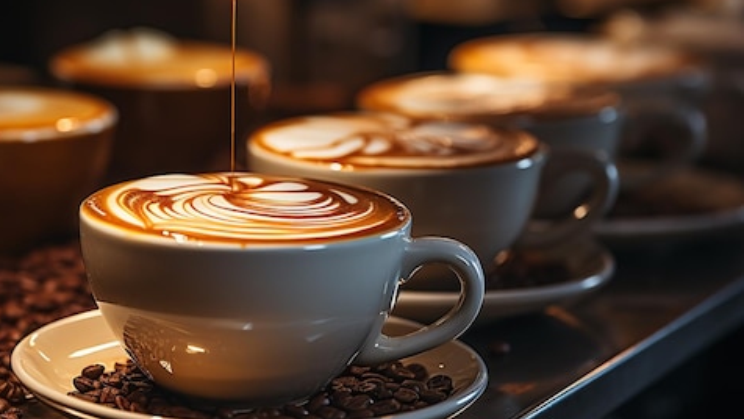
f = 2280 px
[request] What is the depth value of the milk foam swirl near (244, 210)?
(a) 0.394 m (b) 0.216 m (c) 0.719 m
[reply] (c) 0.719 m
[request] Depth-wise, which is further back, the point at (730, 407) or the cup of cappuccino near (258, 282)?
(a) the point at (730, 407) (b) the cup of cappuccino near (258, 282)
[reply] (a) the point at (730, 407)
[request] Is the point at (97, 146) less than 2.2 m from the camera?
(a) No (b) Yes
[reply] (b) Yes
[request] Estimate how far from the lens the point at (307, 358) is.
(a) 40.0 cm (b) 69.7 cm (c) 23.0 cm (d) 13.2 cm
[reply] (b) 69.7 cm
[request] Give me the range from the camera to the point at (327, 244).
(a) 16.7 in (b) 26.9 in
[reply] (b) 26.9 in
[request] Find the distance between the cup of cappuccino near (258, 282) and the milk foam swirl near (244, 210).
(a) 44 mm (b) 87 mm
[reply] (a) 44 mm
